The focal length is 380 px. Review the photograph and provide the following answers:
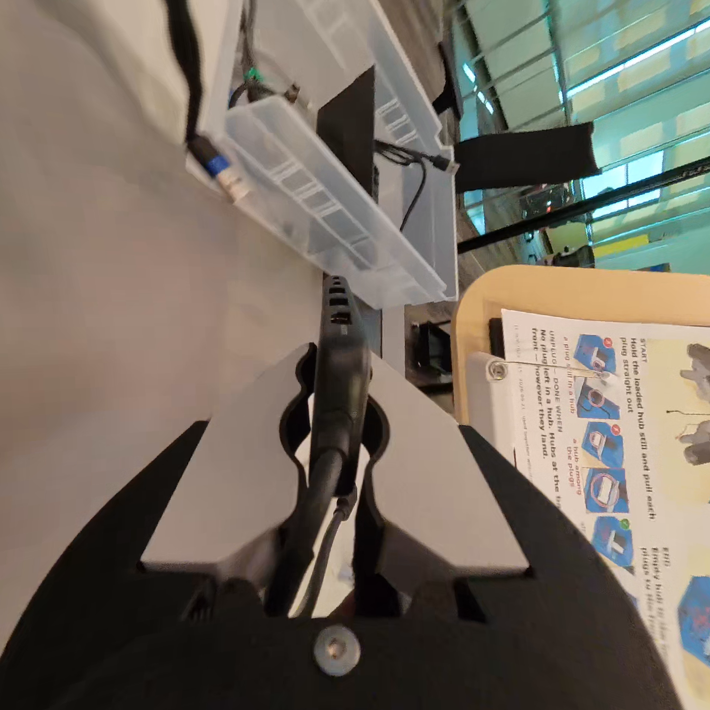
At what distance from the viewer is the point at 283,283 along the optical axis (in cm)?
35.3

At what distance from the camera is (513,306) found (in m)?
0.258

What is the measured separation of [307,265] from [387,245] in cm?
8.5

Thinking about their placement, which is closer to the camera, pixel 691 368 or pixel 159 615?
pixel 159 615

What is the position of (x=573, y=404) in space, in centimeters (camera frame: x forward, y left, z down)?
(24.6, -13.5, 3.2)

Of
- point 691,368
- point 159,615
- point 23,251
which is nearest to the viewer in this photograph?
point 159,615

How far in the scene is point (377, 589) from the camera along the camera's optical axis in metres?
0.259

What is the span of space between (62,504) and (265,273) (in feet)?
0.736

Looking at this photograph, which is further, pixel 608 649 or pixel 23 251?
pixel 23 251

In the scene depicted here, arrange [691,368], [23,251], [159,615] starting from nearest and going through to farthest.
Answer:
[159,615] < [23,251] < [691,368]

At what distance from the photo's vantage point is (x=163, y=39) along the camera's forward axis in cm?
13.6

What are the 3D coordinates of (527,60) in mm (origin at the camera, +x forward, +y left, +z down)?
(4659, -1863, -3215)

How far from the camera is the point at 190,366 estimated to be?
0.256 metres

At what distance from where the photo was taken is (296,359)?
12.0 cm

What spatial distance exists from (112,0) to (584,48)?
6.719 metres

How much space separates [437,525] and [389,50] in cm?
46.3

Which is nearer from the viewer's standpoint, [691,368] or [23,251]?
[23,251]

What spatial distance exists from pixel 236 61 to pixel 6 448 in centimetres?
35.3

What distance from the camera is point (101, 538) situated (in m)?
0.062

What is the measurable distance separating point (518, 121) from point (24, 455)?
20.281 ft

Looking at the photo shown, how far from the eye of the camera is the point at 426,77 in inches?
131.68

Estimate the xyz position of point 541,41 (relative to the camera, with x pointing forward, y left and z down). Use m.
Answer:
(4.503, -1.940, -3.290)

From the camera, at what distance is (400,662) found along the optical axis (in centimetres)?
4.6
